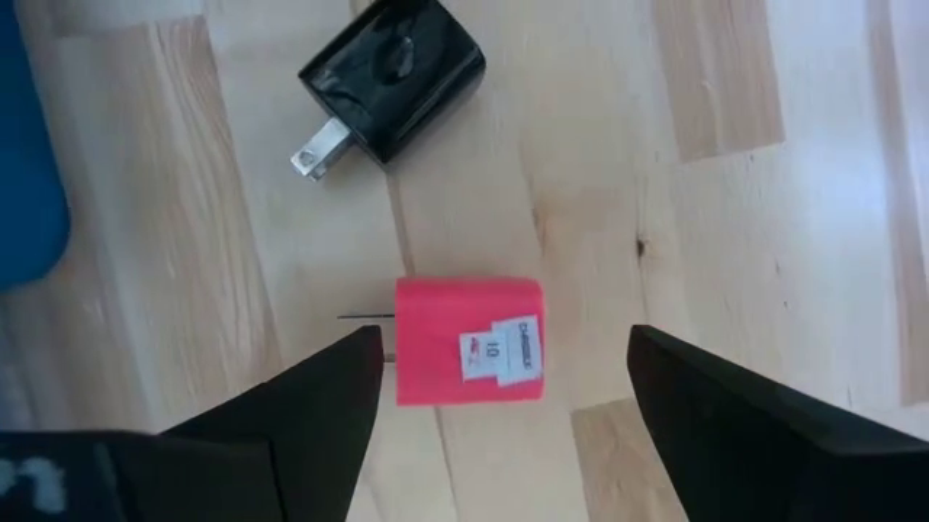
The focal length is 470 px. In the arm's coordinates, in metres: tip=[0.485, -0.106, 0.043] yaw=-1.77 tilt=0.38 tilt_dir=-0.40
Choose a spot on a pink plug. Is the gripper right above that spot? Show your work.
Pink plug: at (468, 344)
Spot straight below the gripper: (504, 341)
Error right in the picture ≈ -0.009 m
Error up in the picture ≈ -0.001 m
Picture right, in the arm's axes = (cos(yaw), sin(yaw)) = (cos(-1.77), sin(-1.77)) = (-0.198, -0.980)
Picture up, in the arm's axes = (-sin(yaw), cos(yaw)) = (0.980, -0.198)
Move = error right × picture right + error up × picture up = -0.009 × (-0.198, -0.980) + (-0.001) × (0.980, -0.198) = (0.001, 0.009) m
New position = tip + move = (0.485, -0.106) + (0.001, 0.009) = (0.486, -0.097) m
Length of the move = √(0.001² + 0.009²) = 0.009 m
Lined up (within 0.02 m)? 0.009 < 0.02, so yes
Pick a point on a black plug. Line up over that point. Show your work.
Black plug: at (388, 71)
Spot straight below the gripper: (504, 341)
Error right in the picture ≈ -0.029 m
Error up in the picture ≈ 0.067 m
Picture right, in the arm's axes = (cos(yaw), sin(yaw)) = (cos(-1.77), sin(-1.77)) = (-0.198, -0.980)
Picture up, in the arm's axes = (-sin(yaw), cos(yaw)) = (0.980, -0.198)
Move = error right × picture right + error up × picture up = -0.029 × (-0.198, -0.980) + 0.067 × (0.980, -0.198) = (0.071, 0.015) m
New position = tip + move = (0.485, -0.106) + (0.071, 0.015) = (0.556, -0.091) m
Length of the move = √(0.071² + 0.015²) = 0.073 m
Lined up before moving (within 0.02 m)? 0.073 ≥ 0.02, so no
